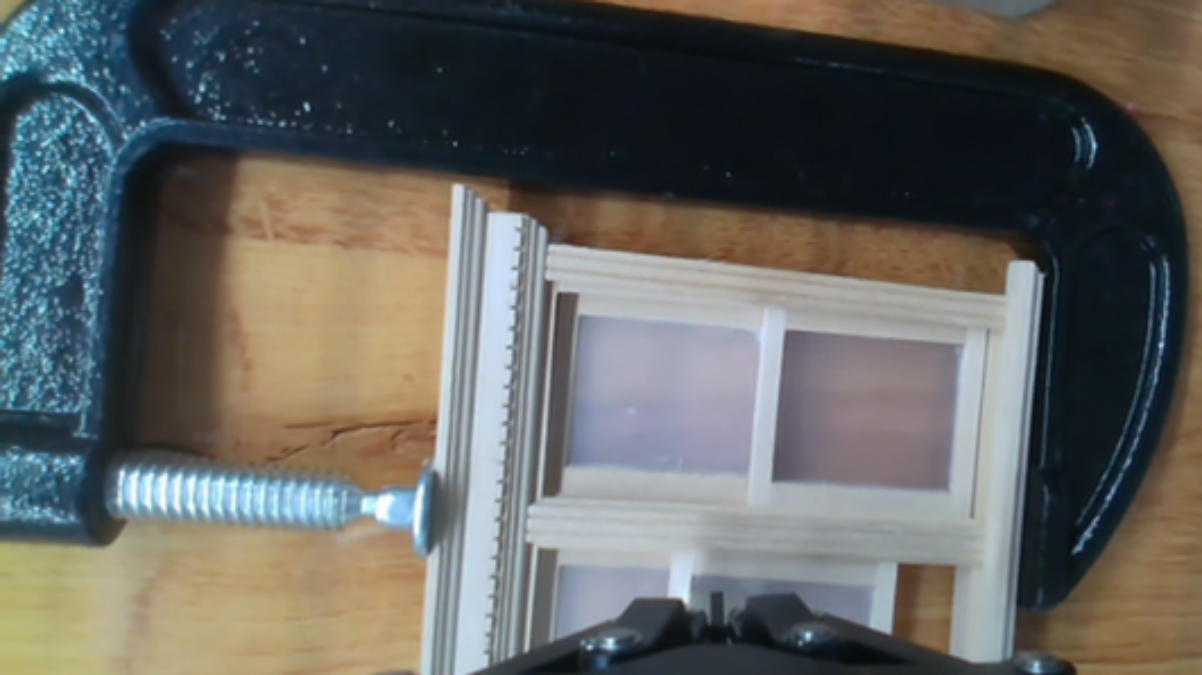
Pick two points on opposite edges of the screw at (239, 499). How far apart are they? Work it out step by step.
Real size ≈ 7.1 cm
Edge pixels: (108, 491), (431, 511)
Apparent size = √((431 − 108)² + (511 − 491)²) = 324 px
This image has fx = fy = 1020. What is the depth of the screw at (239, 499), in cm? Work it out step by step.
Distance from the camera = focal length × real size / apparent size = 1020 × 7.1 / 324 = 22.4 cm
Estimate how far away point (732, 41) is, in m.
0.255
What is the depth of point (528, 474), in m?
0.251
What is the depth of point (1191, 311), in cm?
29.1
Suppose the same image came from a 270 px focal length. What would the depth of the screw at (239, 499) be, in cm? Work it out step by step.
Distance from the camera = focal length × real size / apparent size = 270 × 7.1 / 324 = 5.9 cm
